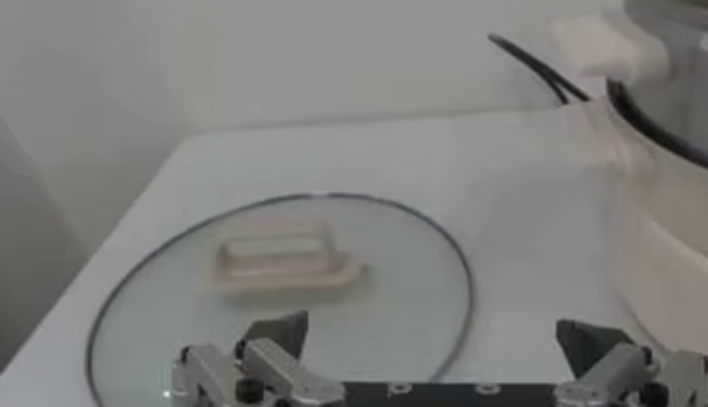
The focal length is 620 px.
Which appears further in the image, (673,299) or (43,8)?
(43,8)

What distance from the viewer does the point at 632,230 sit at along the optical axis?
35.5 centimetres

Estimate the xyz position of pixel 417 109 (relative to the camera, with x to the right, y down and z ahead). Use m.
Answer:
(0.074, -0.109, 0.706)

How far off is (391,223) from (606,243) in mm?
176

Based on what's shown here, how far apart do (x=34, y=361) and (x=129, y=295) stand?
0.252 feet

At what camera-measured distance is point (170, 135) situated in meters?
0.761

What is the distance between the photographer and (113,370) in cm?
42.9

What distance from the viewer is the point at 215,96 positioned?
2.382 feet

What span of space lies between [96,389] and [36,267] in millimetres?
566

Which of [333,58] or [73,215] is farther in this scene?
[73,215]

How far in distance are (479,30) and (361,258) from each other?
1.001ft

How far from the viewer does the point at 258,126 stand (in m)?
0.739

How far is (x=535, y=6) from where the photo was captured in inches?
24.61

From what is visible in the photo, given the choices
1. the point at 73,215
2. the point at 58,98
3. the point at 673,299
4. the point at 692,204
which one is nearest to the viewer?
the point at 692,204

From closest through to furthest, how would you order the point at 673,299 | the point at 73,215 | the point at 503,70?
1. the point at 673,299
2. the point at 503,70
3. the point at 73,215

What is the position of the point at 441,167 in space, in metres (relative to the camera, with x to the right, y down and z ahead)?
(0.088, -0.036, 0.607)

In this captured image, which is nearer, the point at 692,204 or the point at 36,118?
the point at 692,204

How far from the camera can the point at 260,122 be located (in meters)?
0.737

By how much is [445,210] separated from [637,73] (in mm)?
270

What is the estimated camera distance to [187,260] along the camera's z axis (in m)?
0.522

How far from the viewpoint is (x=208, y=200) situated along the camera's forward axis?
0.611 meters

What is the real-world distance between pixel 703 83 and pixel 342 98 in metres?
0.484

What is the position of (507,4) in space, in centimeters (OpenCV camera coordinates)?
(16.1, -20.9, 62.8)
